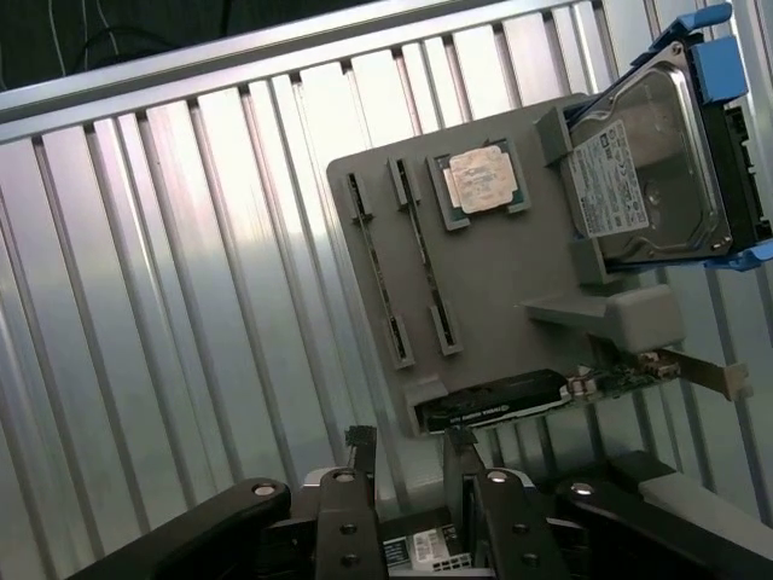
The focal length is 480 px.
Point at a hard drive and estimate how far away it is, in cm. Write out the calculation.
Position in the image: (658, 180)
Edges: (634, 70), (680, 260)
Size in pixels = sqrt((680 - 634)^2 + (260 - 70)^2) = 195 px
Real size ≈ 10.1 cm
Depth = focal length * real size / size in pixels = 480 * 10.1 / 195 = 24.9 cm
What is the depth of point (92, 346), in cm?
35.9
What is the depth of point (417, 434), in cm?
32.2
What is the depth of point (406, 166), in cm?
32.7
